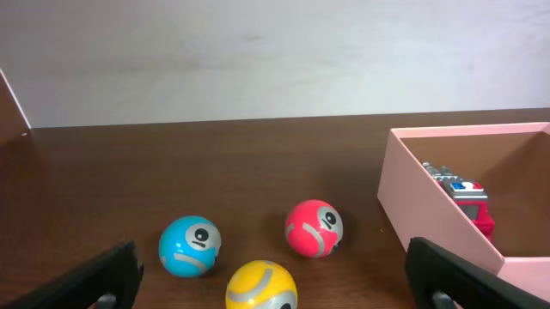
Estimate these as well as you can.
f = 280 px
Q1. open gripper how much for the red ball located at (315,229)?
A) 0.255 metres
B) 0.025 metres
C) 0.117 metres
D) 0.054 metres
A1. D)

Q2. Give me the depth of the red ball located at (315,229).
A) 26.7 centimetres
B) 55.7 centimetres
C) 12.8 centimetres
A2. A)

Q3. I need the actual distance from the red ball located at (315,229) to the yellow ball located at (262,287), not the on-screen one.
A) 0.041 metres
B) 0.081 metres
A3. B)

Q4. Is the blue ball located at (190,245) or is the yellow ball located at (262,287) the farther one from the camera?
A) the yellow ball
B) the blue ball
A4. B)

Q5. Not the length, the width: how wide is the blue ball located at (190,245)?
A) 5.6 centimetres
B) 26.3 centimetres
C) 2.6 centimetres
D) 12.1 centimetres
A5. A)

